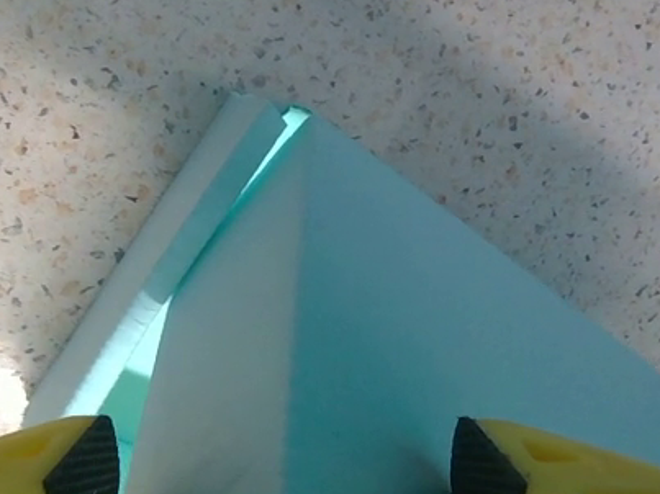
<question>Could you estimate how far the surface at (23, 185) is from the camera?</question>
<answer>roughly 146 millimetres</answer>
<question>does the camera sit more than 270 millimetres from the surface at (185, 288)
Yes or no?</question>
<answer>no</answer>
<question>For this image, determine the depth of the surface at (431, 115).</question>
<answer>roughly 187 millimetres</answer>
<question>The surface at (577, 223) and the surface at (207, 151): which of them is farther from the lens?</question>
<answer>the surface at (577, 223)</answer>
<question>Tell me the distance from the camera to the surface at (261, 167).</question>
<answer>roughly 158 millimetres</answer>
<question>Could you check if the surface at (28, 308) is closer to the camera than 200 millimetres? Yes or no?</question>
<answer>yes</answer>
<question>Please give distance of the surface at (577, 223) from the surface at (261, 167).</question>
<answer>roughly 123 millimetres</answer>
